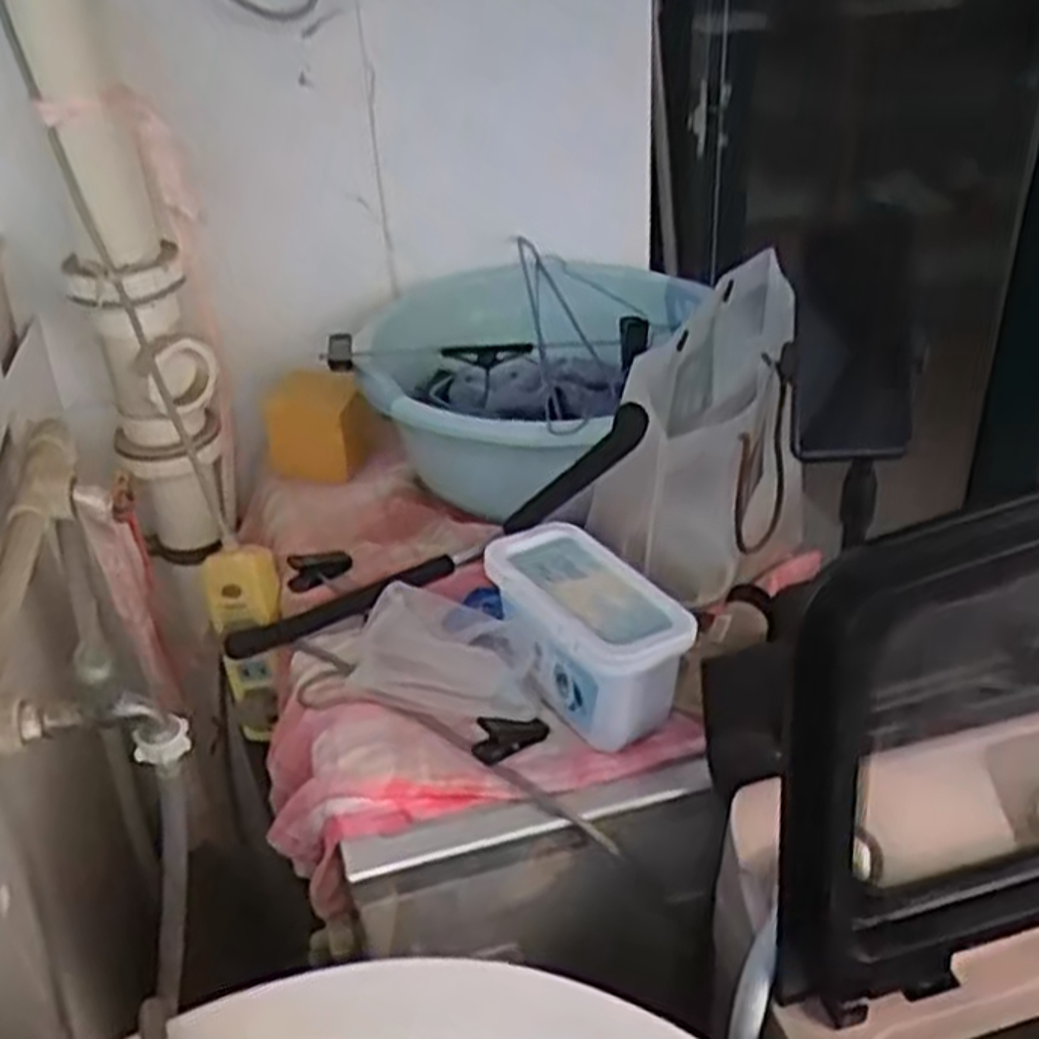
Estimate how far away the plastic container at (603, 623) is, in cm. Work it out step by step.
Opposite edges: (483, 558), (673, 704)
Real span: about 17.2 cm
Apparent span = sqrt((673 - 483)^2 + (704 - 558)^2) = 240 px
Focal length: about 1070 px
Depth = focal length * real span / apparent span = 1070 * 17.2 / 240 = 76.7 cm
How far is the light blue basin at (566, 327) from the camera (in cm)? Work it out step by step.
Opposite edges: (436, 494), (696, 282)
Real span: about 33.2 cm
Apparent span = sqrt((696 - 436)^2 + (494 - 282)^2) = 335 px
Depth = focal length * real span / apparent span = 1070 * 33.2 / 335 = 106.0 cm
